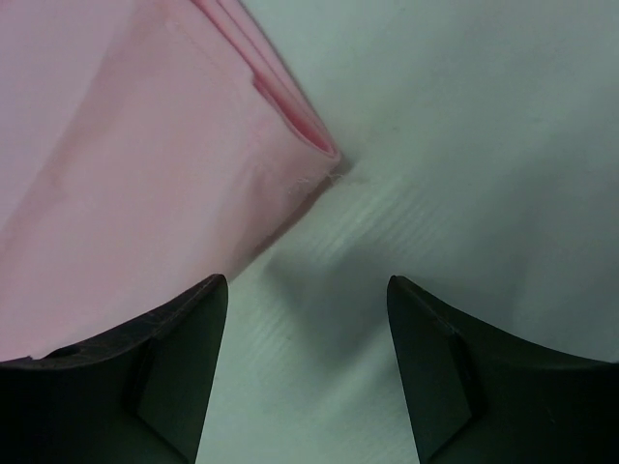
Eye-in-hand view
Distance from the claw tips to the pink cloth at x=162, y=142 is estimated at 10.4 cm.
